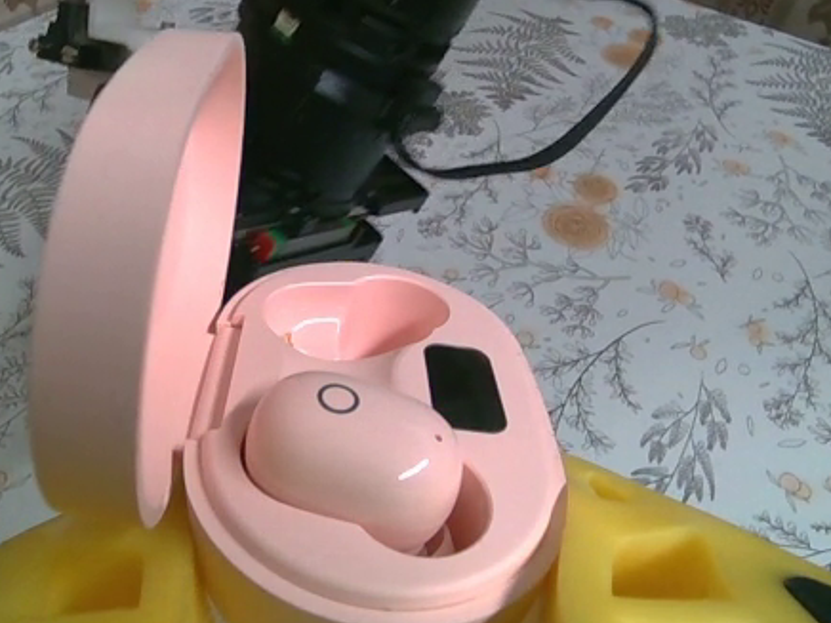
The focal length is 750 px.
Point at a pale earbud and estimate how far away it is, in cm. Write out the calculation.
Location: (345, 448)
Opposite edges: (256, 412), (456, 495)
Size in the image = √((456 - 256)² + (495 - 412)²) = 217 px
Real size ≈ 2.0 cm
Distance from the camera = focal length × real size / size in the image = 750 × 2.0 / 217 = 6.9 cm
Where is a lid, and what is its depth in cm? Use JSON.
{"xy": [147, 200], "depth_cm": 5.2}
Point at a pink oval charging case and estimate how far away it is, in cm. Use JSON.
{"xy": [317, 608], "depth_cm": 6.0}
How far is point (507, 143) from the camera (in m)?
0.501
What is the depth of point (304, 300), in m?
0.103
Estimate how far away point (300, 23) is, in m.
0.192
